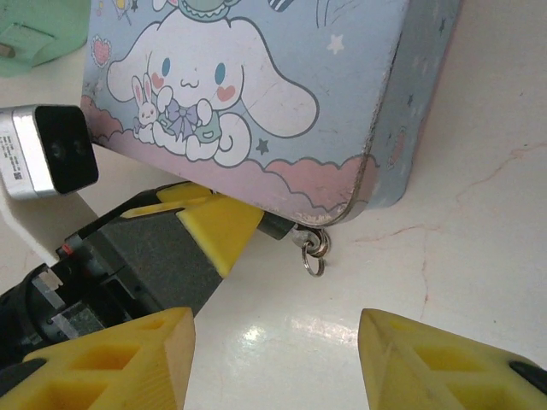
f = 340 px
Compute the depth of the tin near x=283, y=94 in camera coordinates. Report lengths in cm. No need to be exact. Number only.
12
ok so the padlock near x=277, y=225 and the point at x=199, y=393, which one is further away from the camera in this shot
point at x=199, y=393
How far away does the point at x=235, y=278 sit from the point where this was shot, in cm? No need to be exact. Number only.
24
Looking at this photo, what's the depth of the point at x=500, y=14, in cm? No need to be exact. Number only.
14
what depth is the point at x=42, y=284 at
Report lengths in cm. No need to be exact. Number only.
14
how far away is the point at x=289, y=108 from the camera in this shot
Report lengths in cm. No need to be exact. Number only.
12
